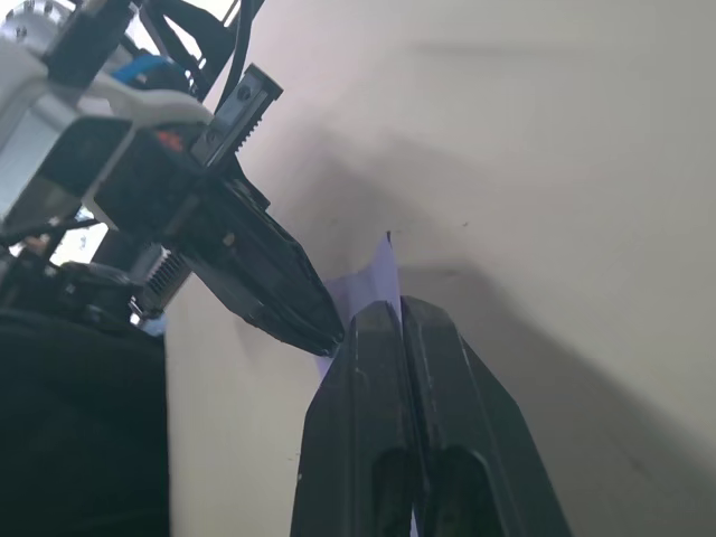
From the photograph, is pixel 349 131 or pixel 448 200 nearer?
pixel 448 200

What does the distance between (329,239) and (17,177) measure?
4.53 inches

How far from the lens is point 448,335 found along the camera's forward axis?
2.93 inches

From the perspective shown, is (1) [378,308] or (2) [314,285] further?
(2) [314,285]

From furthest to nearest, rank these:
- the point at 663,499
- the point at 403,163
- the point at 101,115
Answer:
the point at 403,163
the point at 101,115
the point at 663,499

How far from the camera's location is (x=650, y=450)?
0.268 feet

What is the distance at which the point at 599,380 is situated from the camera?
92 mm

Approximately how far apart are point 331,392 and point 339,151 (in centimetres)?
17.8

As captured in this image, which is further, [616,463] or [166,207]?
[166,207]

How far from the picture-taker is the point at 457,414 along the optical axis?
6.1cm

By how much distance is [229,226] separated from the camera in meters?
0.16

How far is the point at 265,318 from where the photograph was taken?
0.15m

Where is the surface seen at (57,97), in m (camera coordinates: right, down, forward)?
(-0.079, -0.044, 0.114)

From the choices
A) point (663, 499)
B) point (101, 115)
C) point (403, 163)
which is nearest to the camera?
point (663, 499)

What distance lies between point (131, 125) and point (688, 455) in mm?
164

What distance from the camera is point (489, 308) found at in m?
0.12

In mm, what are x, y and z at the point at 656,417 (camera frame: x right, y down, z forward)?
(57, 30, 83)

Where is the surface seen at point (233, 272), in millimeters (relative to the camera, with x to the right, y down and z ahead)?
(-44, 3, 156)

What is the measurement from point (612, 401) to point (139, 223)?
0.494 ft

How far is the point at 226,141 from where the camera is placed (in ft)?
0.51

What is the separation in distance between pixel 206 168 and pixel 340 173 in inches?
3.03

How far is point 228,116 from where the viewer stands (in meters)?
0.16

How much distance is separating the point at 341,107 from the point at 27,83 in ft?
0.53
